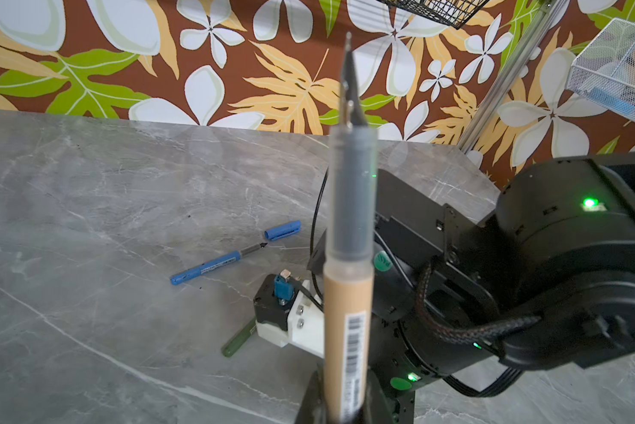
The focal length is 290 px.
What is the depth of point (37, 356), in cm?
25.1
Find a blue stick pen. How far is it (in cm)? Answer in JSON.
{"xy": [236, 255], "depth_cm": 37.0}
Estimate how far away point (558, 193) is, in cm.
13.7
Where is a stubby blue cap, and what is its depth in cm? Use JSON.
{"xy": [287, 230], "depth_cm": 42.6}
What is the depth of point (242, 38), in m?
0.479
